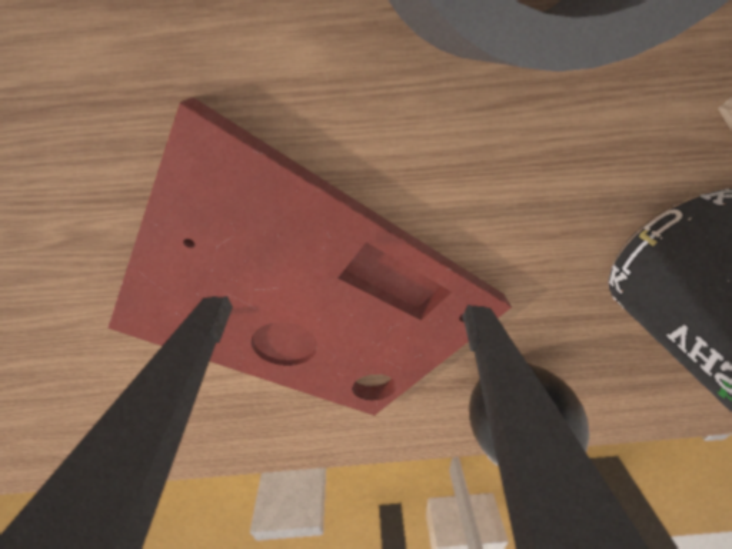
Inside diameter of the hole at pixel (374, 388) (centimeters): 3.0
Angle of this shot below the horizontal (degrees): 53
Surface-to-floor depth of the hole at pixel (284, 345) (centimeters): 0.4
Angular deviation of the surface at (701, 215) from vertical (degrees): 0
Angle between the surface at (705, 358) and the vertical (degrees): 0
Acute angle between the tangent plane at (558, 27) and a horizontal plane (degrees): 0
